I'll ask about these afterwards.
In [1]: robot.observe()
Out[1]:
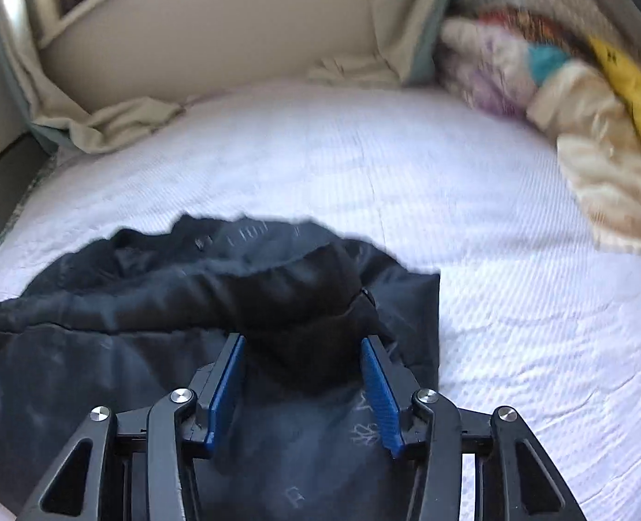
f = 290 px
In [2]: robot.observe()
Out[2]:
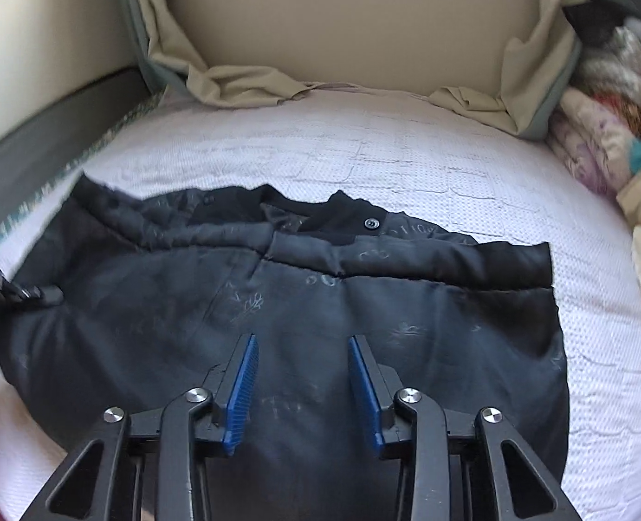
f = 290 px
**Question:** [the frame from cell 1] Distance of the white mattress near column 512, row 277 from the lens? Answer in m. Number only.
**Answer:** 0.205

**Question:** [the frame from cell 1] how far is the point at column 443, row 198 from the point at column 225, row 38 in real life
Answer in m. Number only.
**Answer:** 0.764

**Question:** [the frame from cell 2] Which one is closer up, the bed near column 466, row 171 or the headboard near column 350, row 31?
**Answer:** bed

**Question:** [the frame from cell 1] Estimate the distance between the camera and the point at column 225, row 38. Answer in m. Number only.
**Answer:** 0.603

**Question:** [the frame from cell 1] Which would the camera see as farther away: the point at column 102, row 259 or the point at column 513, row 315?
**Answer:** point at column 102, row 259

